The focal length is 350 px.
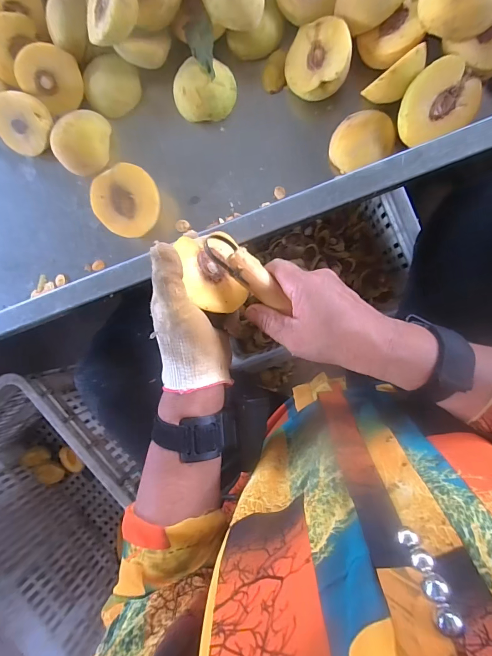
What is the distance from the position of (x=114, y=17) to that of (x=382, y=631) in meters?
0.486

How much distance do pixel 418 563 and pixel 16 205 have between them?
1.697 feet

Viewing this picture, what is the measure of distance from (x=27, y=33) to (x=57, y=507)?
0.897m

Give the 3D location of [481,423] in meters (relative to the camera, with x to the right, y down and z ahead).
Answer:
(0.167, 0.068, 0.248)

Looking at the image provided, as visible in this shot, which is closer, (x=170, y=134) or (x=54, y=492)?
(x=170, y=134)

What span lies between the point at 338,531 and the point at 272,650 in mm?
67

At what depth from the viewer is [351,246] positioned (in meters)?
0.657

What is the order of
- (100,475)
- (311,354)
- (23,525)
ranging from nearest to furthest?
(311,354)
(100,475)
(23,525)

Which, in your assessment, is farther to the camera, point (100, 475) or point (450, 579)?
point (100, 475)

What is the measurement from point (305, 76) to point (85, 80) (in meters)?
0.241

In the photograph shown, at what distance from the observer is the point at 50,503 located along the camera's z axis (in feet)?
2.708

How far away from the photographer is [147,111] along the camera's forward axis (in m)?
0.409

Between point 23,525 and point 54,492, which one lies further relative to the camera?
point 54,492

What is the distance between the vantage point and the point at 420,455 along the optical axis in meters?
0.236

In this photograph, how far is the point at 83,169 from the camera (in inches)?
15.73

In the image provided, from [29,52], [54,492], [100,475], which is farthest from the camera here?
[54,492]

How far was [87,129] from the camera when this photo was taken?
386 mm

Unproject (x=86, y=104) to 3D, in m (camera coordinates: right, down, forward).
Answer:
(-0.185, -0.259, 0.407)

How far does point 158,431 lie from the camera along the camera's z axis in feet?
0.950

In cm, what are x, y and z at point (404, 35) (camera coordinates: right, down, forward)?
(14.8, -27.2, 32.6)

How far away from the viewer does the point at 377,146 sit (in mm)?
345

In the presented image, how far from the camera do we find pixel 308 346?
0.848 ft

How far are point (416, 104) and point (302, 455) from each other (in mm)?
330
